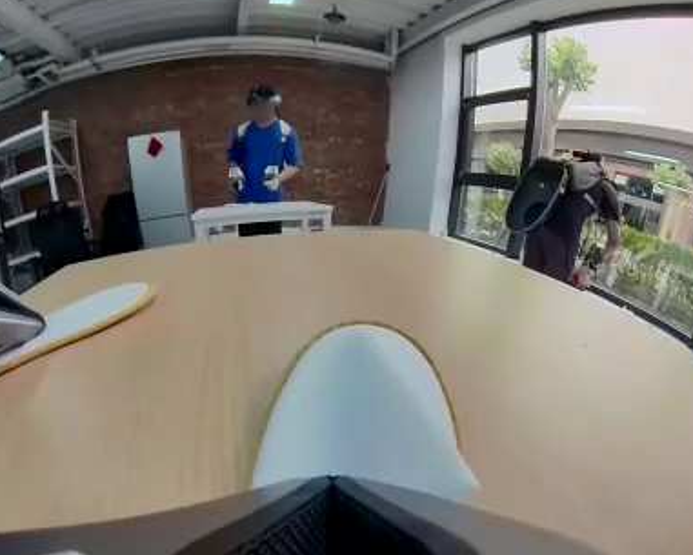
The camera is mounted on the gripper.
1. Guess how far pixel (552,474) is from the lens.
Depth: 0.3 ft.
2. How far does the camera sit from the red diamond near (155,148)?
It's 7.3 ft away.
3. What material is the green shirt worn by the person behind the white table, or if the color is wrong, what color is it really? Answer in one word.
Blue
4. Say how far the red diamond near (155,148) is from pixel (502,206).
The distance is about 10.7 ft.
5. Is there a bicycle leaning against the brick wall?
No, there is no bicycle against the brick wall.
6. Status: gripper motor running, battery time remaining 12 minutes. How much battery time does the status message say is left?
The status message says 12 minutes of battery time are left.
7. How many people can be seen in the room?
Two people
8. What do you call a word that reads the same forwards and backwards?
A palindrome
